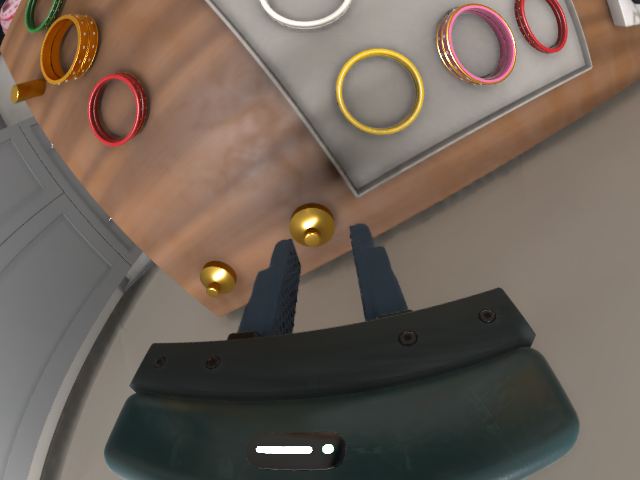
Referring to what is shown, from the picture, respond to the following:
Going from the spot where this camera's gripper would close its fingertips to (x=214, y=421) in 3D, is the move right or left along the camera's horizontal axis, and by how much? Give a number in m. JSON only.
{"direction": "left", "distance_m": 0.025}

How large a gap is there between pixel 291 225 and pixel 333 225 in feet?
0.122

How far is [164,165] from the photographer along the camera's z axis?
0.675ft

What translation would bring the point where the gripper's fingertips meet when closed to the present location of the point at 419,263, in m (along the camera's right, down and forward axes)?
(0.082, 0.016, 0.059)

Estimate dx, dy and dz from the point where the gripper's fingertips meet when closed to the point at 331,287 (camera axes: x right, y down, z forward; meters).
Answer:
(0.009, 0.043, 0.105)

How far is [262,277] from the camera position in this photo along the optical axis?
0.389 feet

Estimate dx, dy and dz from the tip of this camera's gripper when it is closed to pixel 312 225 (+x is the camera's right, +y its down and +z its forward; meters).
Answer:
(-0.009, -0.016, 0.074)

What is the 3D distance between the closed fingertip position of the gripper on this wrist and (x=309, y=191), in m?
0.087

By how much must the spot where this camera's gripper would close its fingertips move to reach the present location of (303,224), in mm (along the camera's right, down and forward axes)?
(-17, -17, 74)

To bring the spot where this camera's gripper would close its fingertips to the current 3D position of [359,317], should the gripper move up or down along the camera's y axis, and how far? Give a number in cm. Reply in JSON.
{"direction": "down", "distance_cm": 6.0}

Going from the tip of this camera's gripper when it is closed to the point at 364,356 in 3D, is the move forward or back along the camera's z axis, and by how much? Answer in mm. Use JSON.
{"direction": "back", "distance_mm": 98}

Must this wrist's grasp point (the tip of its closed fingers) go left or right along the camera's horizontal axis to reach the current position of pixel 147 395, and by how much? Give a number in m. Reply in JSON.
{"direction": "left", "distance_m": 0.050}

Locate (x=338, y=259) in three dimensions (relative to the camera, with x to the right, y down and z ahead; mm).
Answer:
(20, 21, 284)

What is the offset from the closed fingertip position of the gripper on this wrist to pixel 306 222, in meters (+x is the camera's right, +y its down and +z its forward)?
(-0.014, -0.019, 0.073)

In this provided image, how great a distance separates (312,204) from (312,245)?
0.119 ft

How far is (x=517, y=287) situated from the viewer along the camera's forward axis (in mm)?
139

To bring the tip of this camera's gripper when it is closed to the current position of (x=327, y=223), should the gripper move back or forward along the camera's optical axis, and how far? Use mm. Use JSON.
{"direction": "forward", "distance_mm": 76}

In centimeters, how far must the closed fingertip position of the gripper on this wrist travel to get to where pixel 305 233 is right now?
6.8

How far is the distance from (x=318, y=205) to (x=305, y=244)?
38 mm

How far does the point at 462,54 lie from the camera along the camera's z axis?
153mm
